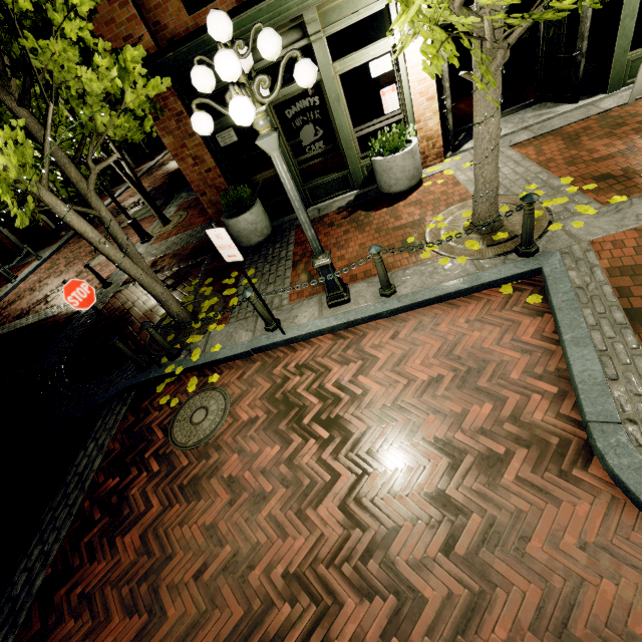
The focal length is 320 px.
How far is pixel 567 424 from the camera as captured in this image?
303 centimetres

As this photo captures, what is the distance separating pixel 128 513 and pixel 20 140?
4.55m

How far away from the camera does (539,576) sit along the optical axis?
2408mm

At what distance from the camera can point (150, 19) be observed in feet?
19.4

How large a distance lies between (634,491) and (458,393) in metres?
1.52

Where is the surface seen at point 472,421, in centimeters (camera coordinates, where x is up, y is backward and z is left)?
(-105, -335, -159)

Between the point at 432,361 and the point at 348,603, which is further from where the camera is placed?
the point at 432,361

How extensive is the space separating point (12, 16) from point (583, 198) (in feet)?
24.3

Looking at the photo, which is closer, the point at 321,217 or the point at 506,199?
the point at 506,199

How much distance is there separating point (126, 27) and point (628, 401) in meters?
9.15

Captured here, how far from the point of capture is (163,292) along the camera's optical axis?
19.7 ft

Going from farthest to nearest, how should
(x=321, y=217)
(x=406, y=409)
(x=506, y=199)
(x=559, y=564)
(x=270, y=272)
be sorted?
(x=321, y=217) > (x=270, y=272) > (x=506, y=199) > (x=406, y=409) > (x=559, y=564)

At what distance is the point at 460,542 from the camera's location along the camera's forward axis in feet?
8.89

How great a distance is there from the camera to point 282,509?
344 centimetres

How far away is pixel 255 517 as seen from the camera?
3482mm

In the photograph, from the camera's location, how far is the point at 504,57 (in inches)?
131

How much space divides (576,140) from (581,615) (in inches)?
293

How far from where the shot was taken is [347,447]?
365 centimetres

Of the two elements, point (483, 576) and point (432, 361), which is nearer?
point (483, 576)

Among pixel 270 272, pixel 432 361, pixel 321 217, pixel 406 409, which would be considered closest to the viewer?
pixel 406 409

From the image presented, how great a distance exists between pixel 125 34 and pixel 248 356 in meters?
6.30

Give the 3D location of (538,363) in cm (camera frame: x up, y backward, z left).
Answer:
(-47, -353, -239)

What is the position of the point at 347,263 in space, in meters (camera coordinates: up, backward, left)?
(1.09, -6.05, -0.50)
